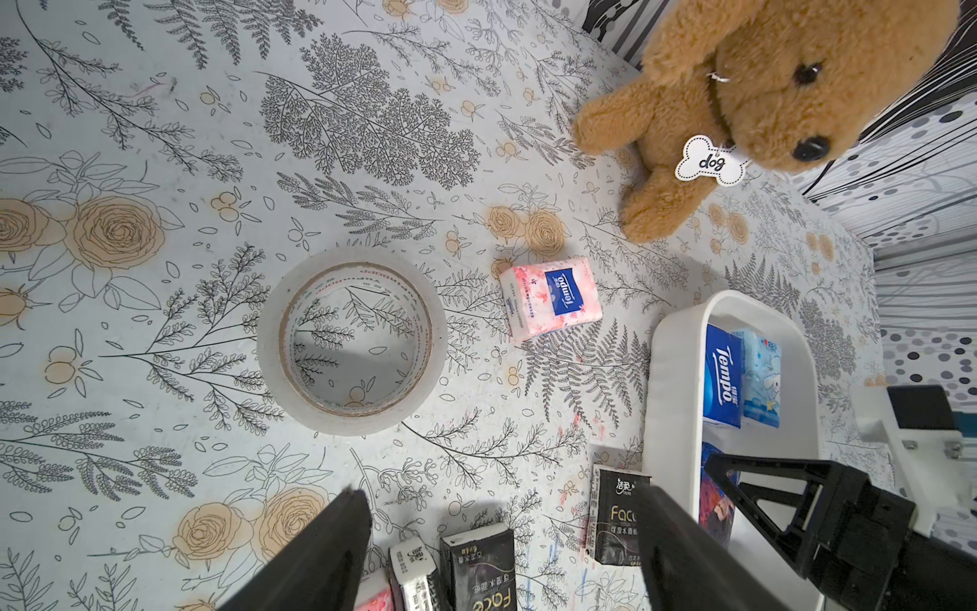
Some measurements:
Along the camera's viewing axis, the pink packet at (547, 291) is 26.3 cm out.
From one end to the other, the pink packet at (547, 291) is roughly 7.8 cm.
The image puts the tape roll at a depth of 23.0 cm.
